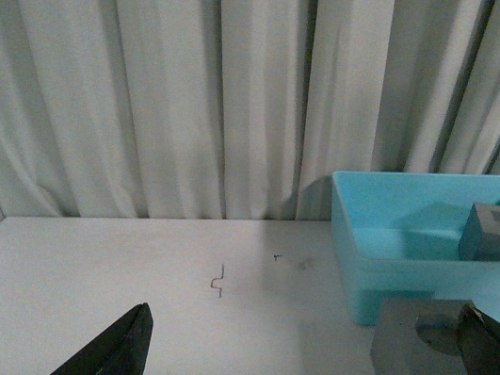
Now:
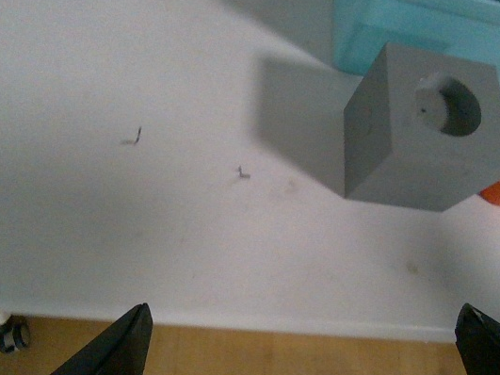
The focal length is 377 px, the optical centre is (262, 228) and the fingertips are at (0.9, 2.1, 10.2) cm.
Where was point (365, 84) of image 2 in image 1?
[379, 331]
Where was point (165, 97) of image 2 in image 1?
[226, 366]
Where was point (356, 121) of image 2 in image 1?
[380, 361]
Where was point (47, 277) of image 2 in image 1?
out of view
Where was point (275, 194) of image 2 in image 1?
out of view
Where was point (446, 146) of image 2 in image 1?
[454, 365]
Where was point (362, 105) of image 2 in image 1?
[381, 347]
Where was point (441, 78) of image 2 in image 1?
[434, 316]
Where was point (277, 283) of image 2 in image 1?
out of view
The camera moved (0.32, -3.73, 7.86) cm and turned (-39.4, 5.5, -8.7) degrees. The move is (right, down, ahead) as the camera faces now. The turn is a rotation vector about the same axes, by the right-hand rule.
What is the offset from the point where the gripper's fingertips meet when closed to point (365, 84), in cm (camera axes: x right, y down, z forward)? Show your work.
Match in image 1: (379, 331)
Lens distortion: small
With the camera's turn undone = (379, 331) rotated by (39.4, -5.5, 8.7) degrees = (347, 76)
Parallax in x = 347 - 365 = -18 px
Pixels from centre = 347 - 262 = 85 px
Depth = (focal length · move right - pixels from centre · move ahead) / parallax = (377 · 0.32 - 85 · 7.86) / (-18) = (120.64 - 668.1) / (-18) = -547.46 / (-18) = 30.4 cm
Right of the camera = (x - centre x) · depth / focal length = (365 - 262) · 30.4 / 377 = 8.3 cm
Down from the camera = (y - centre y) · depth / focal length = (84 - 228) · 30.4 / 377 = -11.6 cm
Offset = (right, down, depth) - fingertips = (8.3, -11.6, 30.4) - (0.9, 2.1, 10.2) = (7.4, -13.7, 20.2) cm
Between the fingers? no
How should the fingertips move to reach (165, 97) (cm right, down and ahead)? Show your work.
Match in image 1: (226, 366)
Lens distortion: small
With the camera's turn undone = (226, 366) rotated by (39.4, -5.5, 8.7) degrees = (187, 86)
Parallax in x = 187 - 165 = 22 px
Pixels from centre = 187 - 262 = -75 px
Depth = (focal length · move right - pixels from centre · move ahead) / parallax = (377 · 0.32 - (-75) · 7.86) / 22 = (120.64 - (-589.5)) / 22 = 710.14 / 22 = 32.3 cm
Right of the camera = (x - centre x) · depth / focal length = (165 - 262) · 32.3 / 377 = -8.3 cm
Down from the camera = (y - centre y) · depth / focal length = (97 - 228) · 32.3 / 377 = -11.2 cm
Offset = (right, down, depth) - fingertips = (-8.3, -11.2, 32.3) - (0.9, 2.1, 10.2) = (-9.2, -13.3, 22.1) cm
Between the fingers? no
